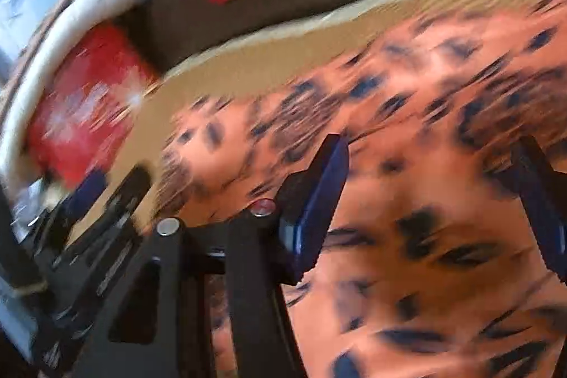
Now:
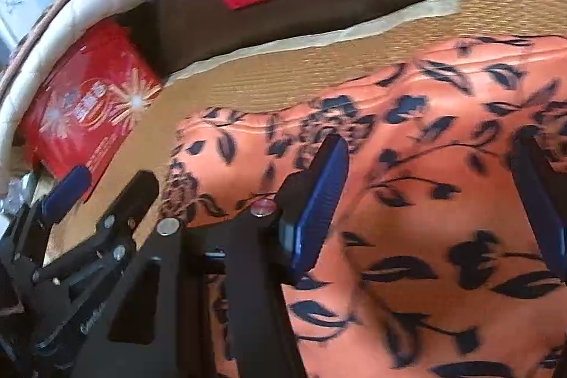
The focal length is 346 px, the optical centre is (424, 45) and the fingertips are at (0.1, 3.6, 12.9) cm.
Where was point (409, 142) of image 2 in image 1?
[368, 118]
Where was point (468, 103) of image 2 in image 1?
[424, 79]
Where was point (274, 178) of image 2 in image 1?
[255, 159]
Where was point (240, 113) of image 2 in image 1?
[224, 101]
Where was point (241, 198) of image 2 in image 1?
[226, 181]
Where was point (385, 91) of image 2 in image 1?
[352, 71]
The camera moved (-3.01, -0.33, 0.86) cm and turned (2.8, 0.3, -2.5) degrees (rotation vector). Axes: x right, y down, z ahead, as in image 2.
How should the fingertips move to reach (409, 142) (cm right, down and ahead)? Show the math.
In image 1: (368, 118)
Lens distortion: small
Without the rotation = (368, 118) rotated by (-2.8, -0.3, 2.5) degrees = (362, 133)
Parallax in x = 362 - 409 = -47 px
Pixels from centre = 362 - 424 = -62 px
Depth = (focal length · move right - pixels from centre · move ahead) / parallax = (346 · (-3.01) - (-62) · 0.86) / (-47) = (-1041.46 - (-53.32)) / (-47) = -988.14 / (-47) = 21.0 cm
Right of the camera ≈ -0.9 cm
Down from the camera ≈ 6.1 cm
Offset = (right, down, depth) - fingertips = (-0.9, 6.1, 21.0) - (0.1, 3.6, 12.9) = (-1.0, 2.5, 8.1) cm
Between the fingers? no
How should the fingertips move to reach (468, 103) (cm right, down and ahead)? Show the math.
In image 1: (424, 79)
Lens distortion: small
Without the rotation = (424, 79) rotated by (-2.8, -0.3, 2.5) degrees = (420, 96)
Parallax in x = 420 - 468 = -48 px
Pixels from centre = 420 - 424 = -4 px
Depth = (focal length · move right - pixels from centre · move ahead) / parallax = (346 · (-3.01) - (-4) · 0.86) / (-48) = (-1041.46 - (-3.44)) / (-48) = -1038.02 / (-48) = 21.6 cm
Right of the camera = (x - centre x) · depth / focal length = (468 - 424) · 21.6 / 346 = 2.7 cm
Down from the camera = (y - centre y) · depth / focal length = (103 - 45) · 21.6 / 346 = 3.6 cm
Offset = (right, down, depth) - fingertips = (2.7, 3.6, 21.6) - (0.1, 3.6, 12.9) = (2.6, 0.0, 8.7) cm
Between the fingers? no
